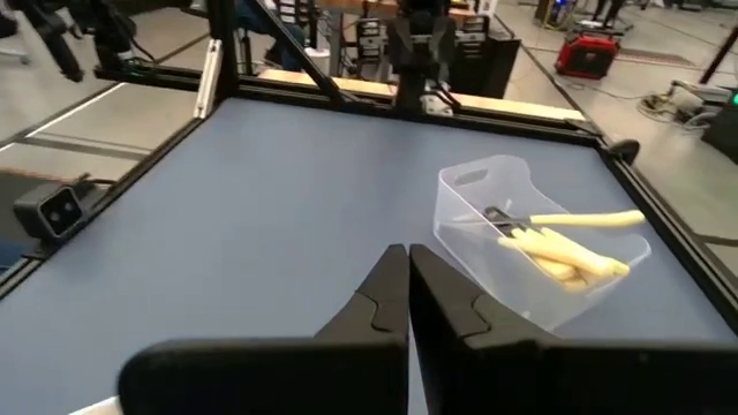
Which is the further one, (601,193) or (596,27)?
(596,27)

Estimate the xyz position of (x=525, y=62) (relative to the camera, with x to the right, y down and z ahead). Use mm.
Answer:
(1786, -1625, 4247)

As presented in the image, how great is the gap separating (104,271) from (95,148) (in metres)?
2.23

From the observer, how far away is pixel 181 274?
0.39m

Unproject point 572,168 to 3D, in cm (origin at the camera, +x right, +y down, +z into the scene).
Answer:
(35.2, -6.3, 64.3)

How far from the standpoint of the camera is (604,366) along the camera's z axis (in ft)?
0.11

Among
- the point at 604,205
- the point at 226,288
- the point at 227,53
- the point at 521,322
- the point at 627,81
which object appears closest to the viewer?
the point at 521,322

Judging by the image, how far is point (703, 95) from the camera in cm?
323.5

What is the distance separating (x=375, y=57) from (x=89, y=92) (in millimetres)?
3081

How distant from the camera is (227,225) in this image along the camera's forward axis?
1.496 ft

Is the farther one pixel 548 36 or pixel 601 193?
pixel 548 36

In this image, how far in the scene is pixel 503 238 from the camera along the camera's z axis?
1.209 feet

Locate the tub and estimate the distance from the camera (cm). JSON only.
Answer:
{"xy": [482, 244], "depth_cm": 39.4}

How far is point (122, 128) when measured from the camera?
2.35m

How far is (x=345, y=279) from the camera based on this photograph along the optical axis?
40.4 cm

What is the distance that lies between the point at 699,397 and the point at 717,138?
12.875 feet

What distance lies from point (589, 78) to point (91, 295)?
466.5 centimetres

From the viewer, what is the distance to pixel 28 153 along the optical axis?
2033mm
